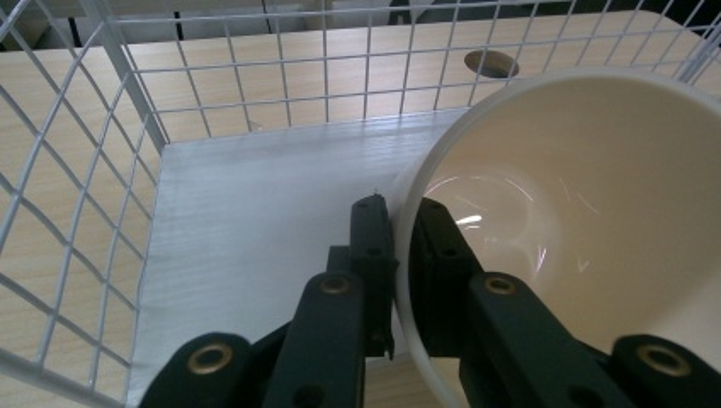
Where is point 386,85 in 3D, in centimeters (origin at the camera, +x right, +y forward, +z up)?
(2.1, 30.3, 9.7)

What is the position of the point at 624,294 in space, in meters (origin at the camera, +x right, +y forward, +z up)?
(0.102, 0.141, -0.035)

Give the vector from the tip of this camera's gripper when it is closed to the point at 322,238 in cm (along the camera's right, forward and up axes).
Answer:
(-2.9, 7.2, -1.0)

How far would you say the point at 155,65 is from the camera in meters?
0.306

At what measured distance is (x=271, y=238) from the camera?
18.5 cm

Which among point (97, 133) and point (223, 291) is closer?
point (223, 291)

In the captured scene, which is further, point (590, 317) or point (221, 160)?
point (221, 160)

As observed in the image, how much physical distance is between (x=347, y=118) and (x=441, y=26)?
0.613 feet

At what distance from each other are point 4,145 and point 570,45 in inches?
18.64

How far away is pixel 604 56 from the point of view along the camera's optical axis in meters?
0.351

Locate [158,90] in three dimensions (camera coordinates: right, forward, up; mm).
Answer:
(-156, 283, 88)

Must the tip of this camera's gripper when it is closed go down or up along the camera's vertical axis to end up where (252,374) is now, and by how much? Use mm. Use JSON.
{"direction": "down", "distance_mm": 20}

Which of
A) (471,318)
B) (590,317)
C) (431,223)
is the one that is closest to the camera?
(471,318)

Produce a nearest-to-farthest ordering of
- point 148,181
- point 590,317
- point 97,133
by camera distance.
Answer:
point 590,317
point 148,181
point 97,133

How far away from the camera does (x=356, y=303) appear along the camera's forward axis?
67mm

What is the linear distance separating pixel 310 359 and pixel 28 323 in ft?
0.609

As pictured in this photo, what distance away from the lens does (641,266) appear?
0.445 ft

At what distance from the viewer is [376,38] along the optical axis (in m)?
0.352

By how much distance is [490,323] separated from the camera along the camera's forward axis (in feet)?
0.204

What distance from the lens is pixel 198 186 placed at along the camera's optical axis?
0.674 ft

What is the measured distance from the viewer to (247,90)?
289 millimetres

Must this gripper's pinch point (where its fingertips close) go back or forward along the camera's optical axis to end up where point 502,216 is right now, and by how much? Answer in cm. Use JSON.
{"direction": "forward", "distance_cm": 6.1}

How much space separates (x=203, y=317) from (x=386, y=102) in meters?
0.198

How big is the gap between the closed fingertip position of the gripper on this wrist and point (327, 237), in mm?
78

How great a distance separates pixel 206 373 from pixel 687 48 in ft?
1.661

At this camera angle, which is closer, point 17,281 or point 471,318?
point 471,318

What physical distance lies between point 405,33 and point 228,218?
0.885ft
